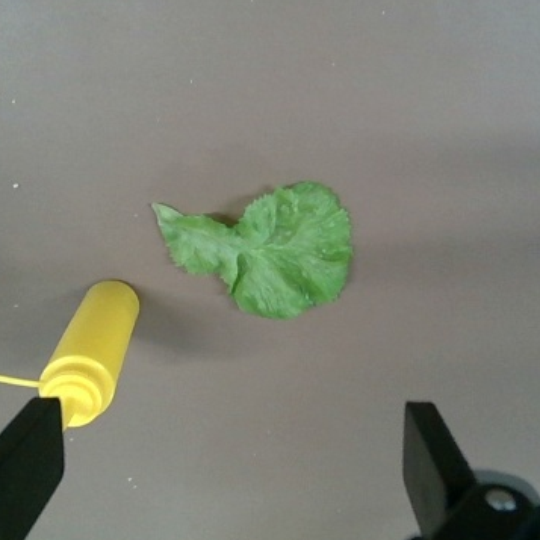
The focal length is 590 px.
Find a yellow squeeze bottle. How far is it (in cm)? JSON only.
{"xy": [80, 374], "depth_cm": 37.1}
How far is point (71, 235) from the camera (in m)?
0.491
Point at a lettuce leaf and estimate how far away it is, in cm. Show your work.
Location: (282, 260)
Edge pixels: (182, 267), (349, 242)
Span in the image = √((349 - 182)² + (267 - 242)²) = 169 px
Actual span ≈ 14.2 cm
Depth = focal length × actual span / span in the image = 590 × 14.2 / 169 = 49.6 cm
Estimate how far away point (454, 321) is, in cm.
52.2
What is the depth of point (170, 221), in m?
0.484
